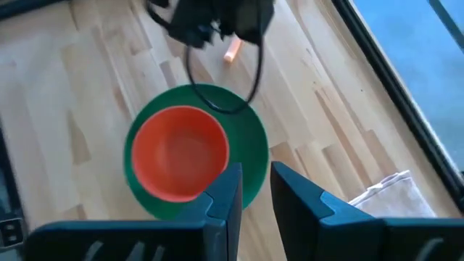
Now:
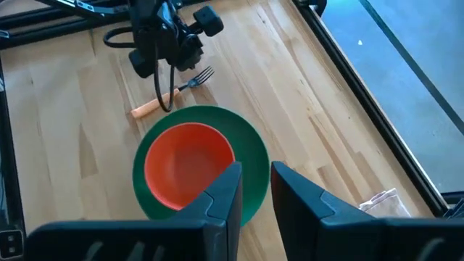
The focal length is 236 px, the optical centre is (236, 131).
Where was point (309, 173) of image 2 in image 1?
[312, 153]
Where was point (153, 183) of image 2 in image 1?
[143, 173]
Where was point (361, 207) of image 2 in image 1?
[368, 191]
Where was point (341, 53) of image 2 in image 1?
[356, 12]
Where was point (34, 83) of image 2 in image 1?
[17, 65]
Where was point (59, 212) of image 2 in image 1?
[55, 199]
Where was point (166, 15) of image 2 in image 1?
out of view
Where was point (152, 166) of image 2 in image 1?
[141, 154]
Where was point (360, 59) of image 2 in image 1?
[382, 13]
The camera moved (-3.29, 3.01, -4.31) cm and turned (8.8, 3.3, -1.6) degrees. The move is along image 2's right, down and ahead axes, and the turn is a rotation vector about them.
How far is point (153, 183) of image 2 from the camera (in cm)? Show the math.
In image 1: (143, 173)
Lens distortion: small
Without the rotation = (143, 173) rotated by (-8.8, -3.3, 1.6) degrees = (121, 210)
Shift in x = 121 - 153 = -32 px
Pixels from centre = 121 - 236 = -115 px
Depth = (focal length · move right - pixels from centre · move ahead) / shift = (236 · (-3.29) - (-115) · (-4.31)) / (-32) = (-776.44 - 495.65) / (-32) = -1272.09 / (-32) = 39.8 cm
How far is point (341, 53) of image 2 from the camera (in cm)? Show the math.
In image 1: (356, 12)
Lens distortion: small
Without the rotation = (356, 12) rotated by (-8.8, -3.3, 1.6) degrees = (335, 60)
Shift in y = 60 - 53 = 7 px, too small to triangulate
Depth ≈ 60.0 cm
